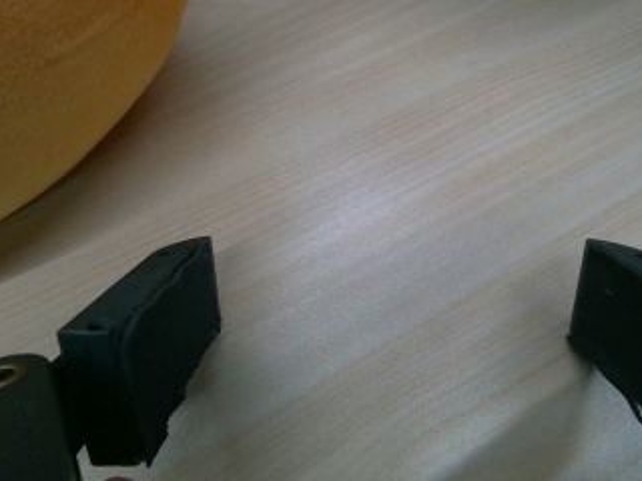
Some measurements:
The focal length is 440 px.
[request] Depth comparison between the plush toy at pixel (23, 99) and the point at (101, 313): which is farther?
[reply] plush toy at pixel (23, 99)
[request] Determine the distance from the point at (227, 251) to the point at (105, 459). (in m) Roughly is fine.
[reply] 0.06
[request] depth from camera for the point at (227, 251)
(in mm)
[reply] 116
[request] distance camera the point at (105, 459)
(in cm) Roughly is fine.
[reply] 7
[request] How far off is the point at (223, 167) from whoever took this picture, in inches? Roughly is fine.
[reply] 5
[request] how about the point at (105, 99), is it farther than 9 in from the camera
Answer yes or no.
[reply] No
